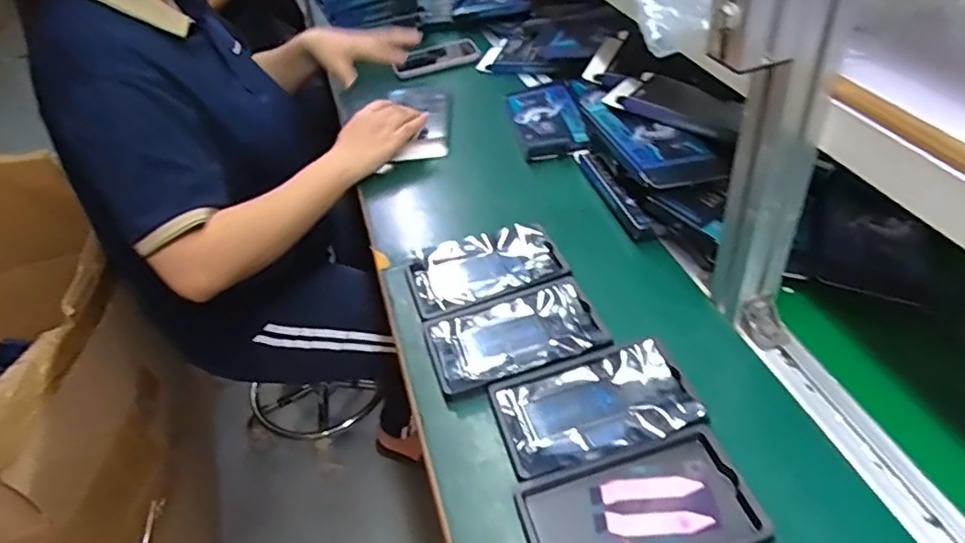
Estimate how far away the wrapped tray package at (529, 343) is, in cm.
56.7
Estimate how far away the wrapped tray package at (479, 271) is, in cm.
63.5
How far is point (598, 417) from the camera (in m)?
0.491
